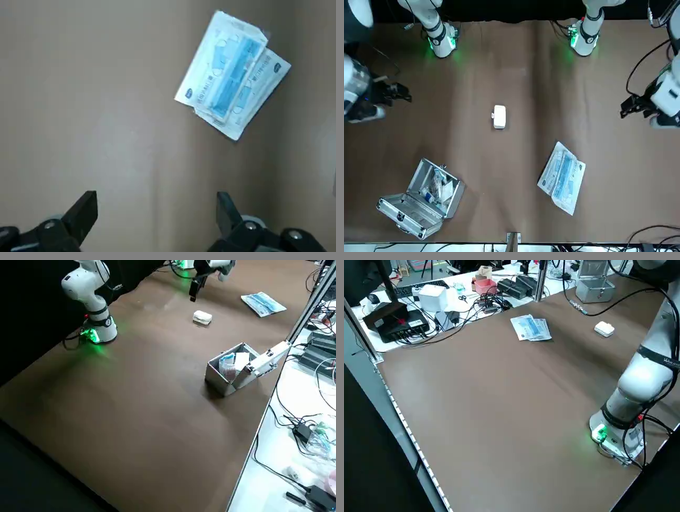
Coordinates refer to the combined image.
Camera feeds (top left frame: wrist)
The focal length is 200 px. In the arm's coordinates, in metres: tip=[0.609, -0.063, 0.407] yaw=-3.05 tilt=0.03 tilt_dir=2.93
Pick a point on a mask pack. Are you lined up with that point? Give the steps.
Mask pack: pixel (231, 97)
Spot straight below the gripper: (165, 127)
Gap right in the picture: about 0.172 m
Gap up in the picture: about 0.082 m
Picture right, in the arm's axes = (cos(yaw), sin(yaw)) = (cos(-3.05), sin(-3.05)) = (-0.996, -0.091)
Picture up, in the arm's axes = (-sin(yaw), cos(yaw)) = (0.091, -0.996)
Move = gap right * picture right + gap up * picture up = 0.172 * (-0.996, -0.091) + 0.082 * (0.091, -0.996) = (-0.164, -0.097) m
Target = tip + move = (0.609, -0.063) + (-0.164, -0.097) = (0.445, -0.160) m
Distance to move = sqrt((-0.164)^2 + (-0.097)^2) = 0.191 m
Lined up (within 0.02 m)? 0.191 >= 0.02, so no
